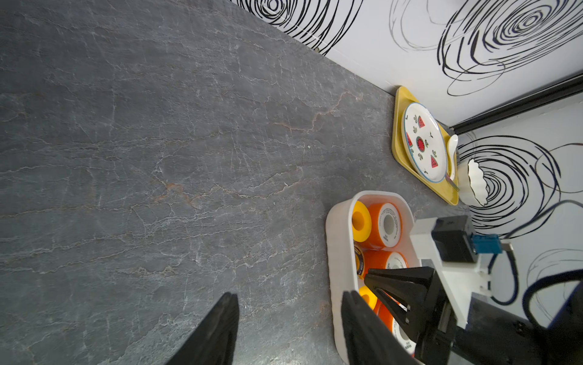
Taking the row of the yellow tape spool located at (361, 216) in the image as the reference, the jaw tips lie below it.
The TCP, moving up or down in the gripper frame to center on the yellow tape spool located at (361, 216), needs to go 9.7 centimetres down.
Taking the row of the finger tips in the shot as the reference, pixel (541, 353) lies below it.
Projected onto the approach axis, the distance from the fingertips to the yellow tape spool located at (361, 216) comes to 20.2 centimetres.
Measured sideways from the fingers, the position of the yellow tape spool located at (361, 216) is 11.3 centimetres to the right.
